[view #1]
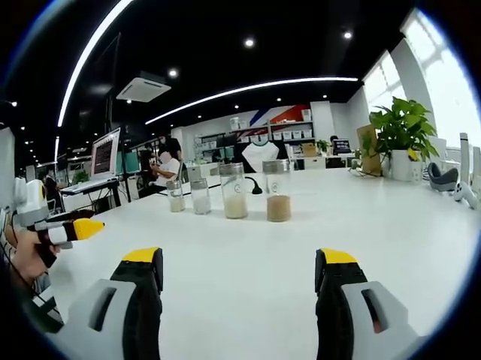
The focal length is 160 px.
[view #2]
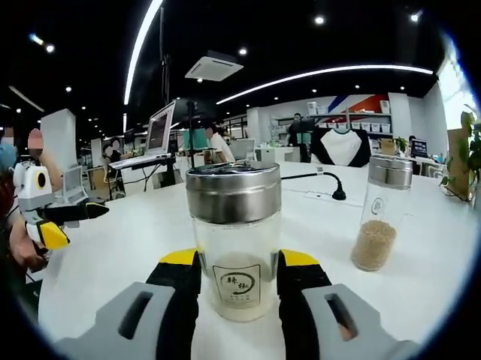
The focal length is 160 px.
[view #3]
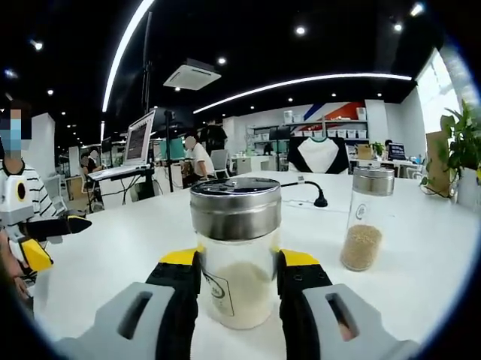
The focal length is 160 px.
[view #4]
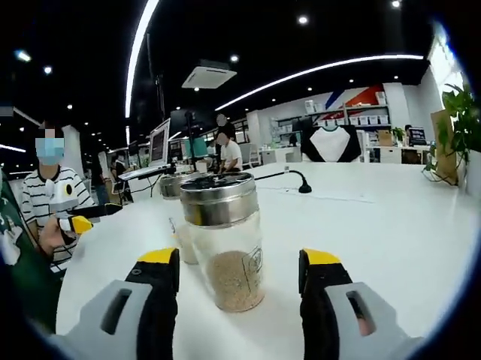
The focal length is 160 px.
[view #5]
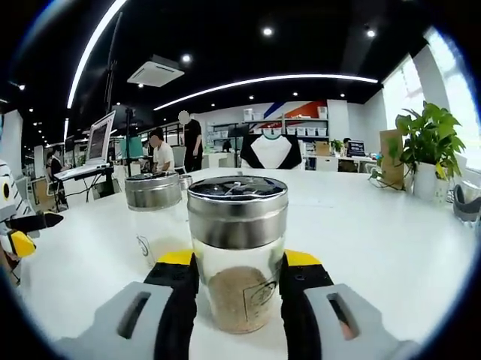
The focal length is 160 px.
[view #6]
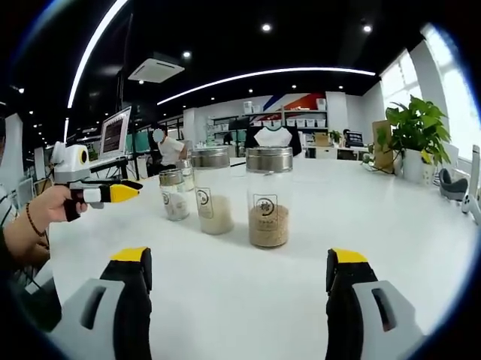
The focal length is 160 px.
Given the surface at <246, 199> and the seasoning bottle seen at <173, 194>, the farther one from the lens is the surface at <246, 199>.
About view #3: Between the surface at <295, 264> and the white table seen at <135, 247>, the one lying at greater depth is the white table seen at <135, 247>.
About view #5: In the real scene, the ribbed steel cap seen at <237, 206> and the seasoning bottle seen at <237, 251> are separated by 2 centimeters, point to point.
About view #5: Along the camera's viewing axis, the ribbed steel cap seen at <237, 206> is 7 centimeters out.
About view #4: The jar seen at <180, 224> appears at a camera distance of 17 centimeters.
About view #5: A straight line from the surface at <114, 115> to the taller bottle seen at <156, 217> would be 69 centimeters long.
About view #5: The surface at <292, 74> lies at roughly 280 centimeters from the camera.
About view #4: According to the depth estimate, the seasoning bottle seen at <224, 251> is 9 centimeters from the camera.
